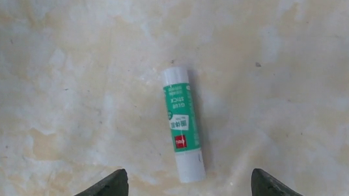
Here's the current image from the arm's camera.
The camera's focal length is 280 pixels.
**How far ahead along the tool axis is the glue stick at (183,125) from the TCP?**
53 millimetres

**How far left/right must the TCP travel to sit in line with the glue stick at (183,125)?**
Left 5 millimetres

